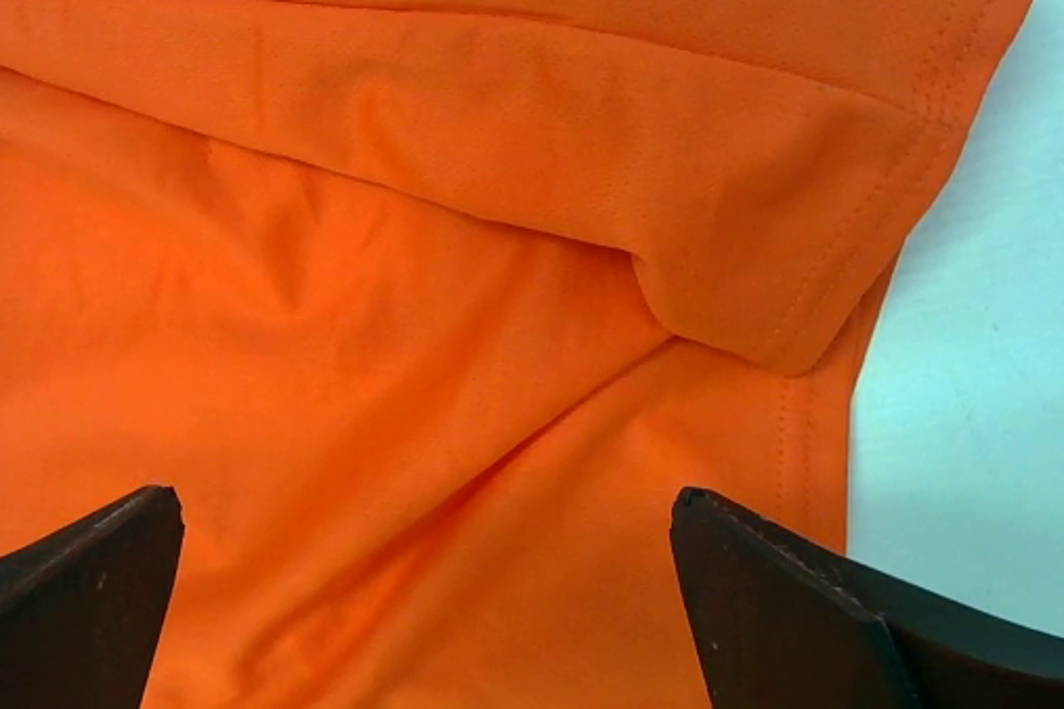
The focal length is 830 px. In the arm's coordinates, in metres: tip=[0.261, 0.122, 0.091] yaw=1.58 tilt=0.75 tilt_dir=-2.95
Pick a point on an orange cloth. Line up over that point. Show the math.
Orange cloth: at (424, 242)
Where the gripper would land: (476, 432)
Error right in the image ≈ -0.015 m
Error up in the image ≈ 0.052 m
Image right, in the arm's axes = (cos(yaw), sin(yaw)) = (cos(1.58), sin(1.58)) = (-0.009, 1.000)
Image up, in the arm's axes = (-sin(yaw), cos(yaw)) = (-1.000, -0.009)
Move = error right × image right + error up × image up = -0.015 × (-0.009, 1.000) + 0.052 × (-1.000, -0.009) = (-0.052, -0.015) m
New position = tip + move = (0.261, 0.122) + (-0.052, -0.015) = (0.209, 0.107) m
Length of the move = √((-0.052)² + (-0.015)²) = 0.054 m
Lined up already (within 0.02 m)? 0.054 ≥ 0.02, so no
